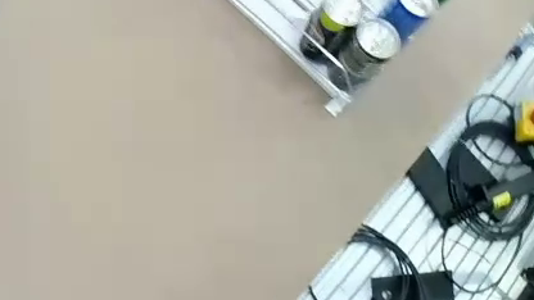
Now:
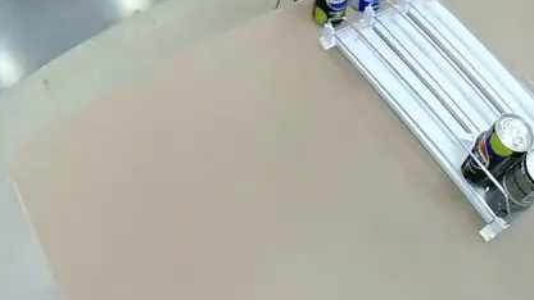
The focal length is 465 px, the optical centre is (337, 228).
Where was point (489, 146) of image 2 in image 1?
[321, 24]
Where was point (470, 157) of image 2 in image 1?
[304, 35]
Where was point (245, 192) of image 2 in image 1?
[87, 111]
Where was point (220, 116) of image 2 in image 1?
[53, 40]
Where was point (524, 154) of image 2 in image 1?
[355, 28]
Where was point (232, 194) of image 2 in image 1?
[75, 115]
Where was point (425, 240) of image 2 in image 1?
[270, 123]
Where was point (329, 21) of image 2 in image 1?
out of view
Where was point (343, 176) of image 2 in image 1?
[180, 74]
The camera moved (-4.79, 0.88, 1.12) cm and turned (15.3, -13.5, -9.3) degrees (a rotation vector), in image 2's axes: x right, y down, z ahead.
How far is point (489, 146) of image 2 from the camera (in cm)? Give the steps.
Match in image 1: (321, 24)
Lens distortion: too large to triangulate
Depth ≈ 53.1 cm
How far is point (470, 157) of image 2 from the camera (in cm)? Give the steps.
Match in image 1: (304, 35)
Lens distortion: too large to triangulate
Depth ≈ 58.5 cm
